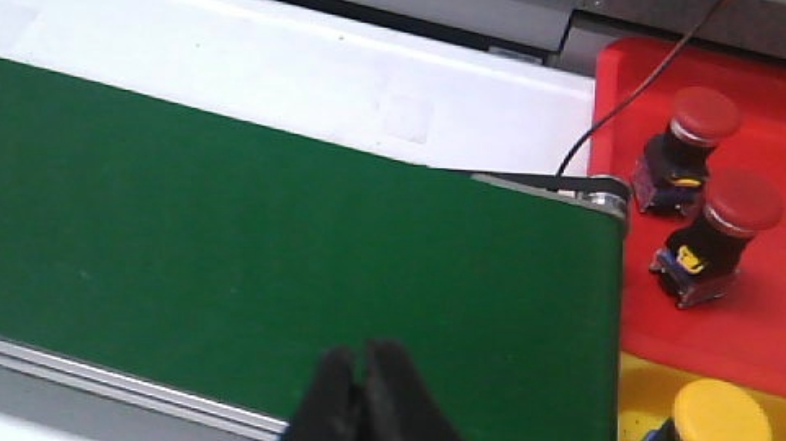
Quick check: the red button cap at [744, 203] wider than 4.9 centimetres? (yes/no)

no

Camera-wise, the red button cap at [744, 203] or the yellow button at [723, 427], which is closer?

the yellow button

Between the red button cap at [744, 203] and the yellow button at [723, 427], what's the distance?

Estimated: 12.4 centimetres.

